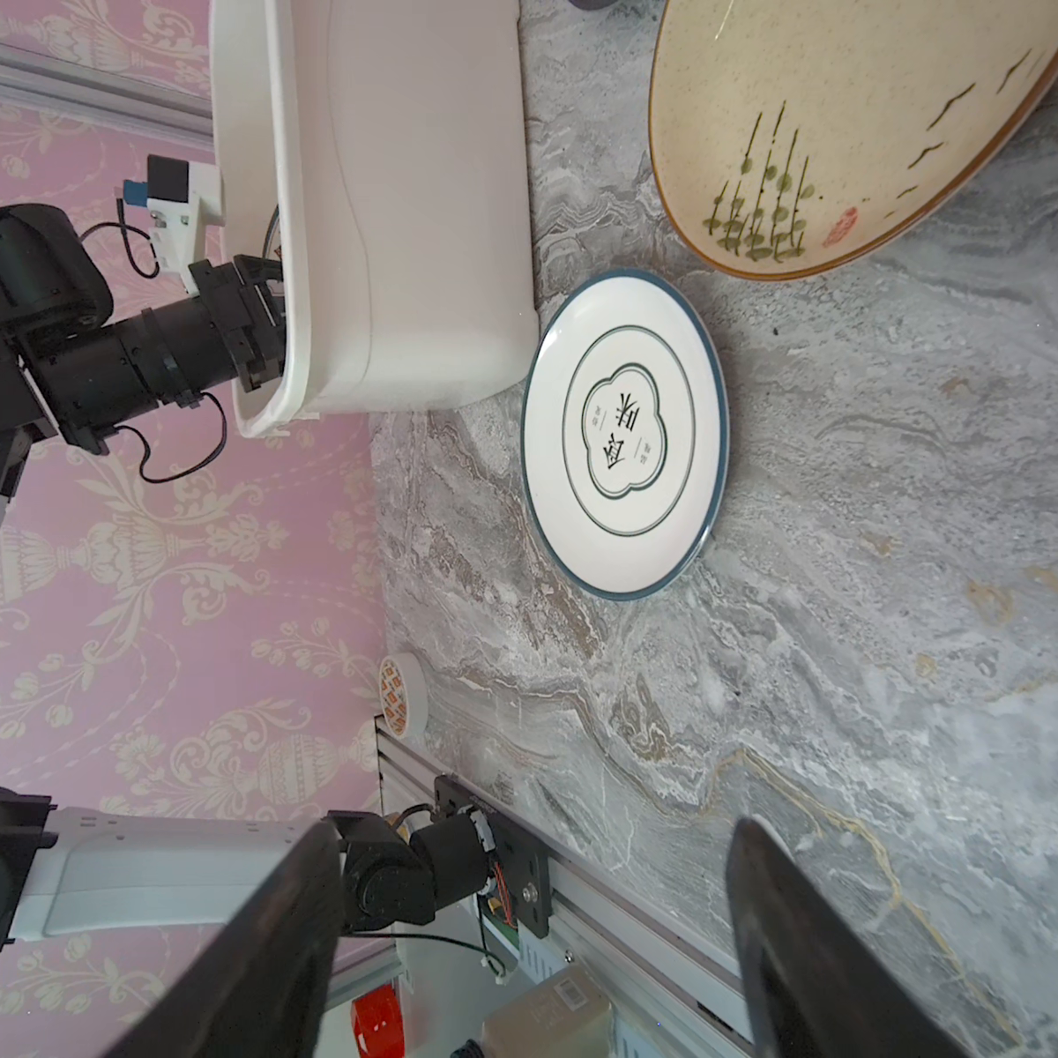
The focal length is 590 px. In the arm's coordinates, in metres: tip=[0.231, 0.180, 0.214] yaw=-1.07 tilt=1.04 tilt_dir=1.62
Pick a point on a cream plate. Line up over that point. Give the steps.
Cream plate: pixel (860, 120)
Where the gripper would land: (1026, 650)
Error right in the image ≈ -0.059 m
Error up in the image ≈ 0.187 m
Image right, in the arm's axes = (cos(yaw), sin(yaw)) = (cos(-1.07), sin(-1.07)) = (0.480, -0.877)
Image up, in the arm's axes = (-sin(yaw), cos(yaw)) = (0.877, 0.480)
Move = error right × image right + error up × image up = -0.059 × (0.480, -0.877) + 0.187 × (0.877, 0.480) = (0.136, 0.142) m
Target = tip + move = (0.231, 0.180) + (0.136, 0.142) = (0.367, 0.322) m
Length of the move = √(0.136² + 0.142²) = 0.197 m
Lined up to begin with (within 0.02 m)? 0.197 ≥ 0.02, so no
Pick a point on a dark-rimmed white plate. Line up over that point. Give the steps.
Dark-rimmed white plate: pixel (627, 435)
Where the gripper would land: (1026, 650)
Error right in the image ≈ -0.195 m
Error up in the image ≈ 0.077 m
Image right, in the arm's axes = (cos(yaw), sin(yaw)) = (cos(-1.07), sin(-1.07)) = (0.480, -0.877)
Image up, in the arm's axes = (-sin(yaw), cos(yaw)) = (0.877, 0.480)
Move = error right × image right + error up × image up = -0.195 × (0.480, -0.877) + 0.077 × (0.877, 0.480) = (-0.026, 0.208) m
Target = tip + move = (0.231, 0.180) + (-0.026, 0.208) = (0.205, 0.388) m
Length of the move = √((-0.026)² + 0.208²) = 0.210 m
Lined up to begin with (within 0.02 m)? 0.210 ≥ 0.02, so no
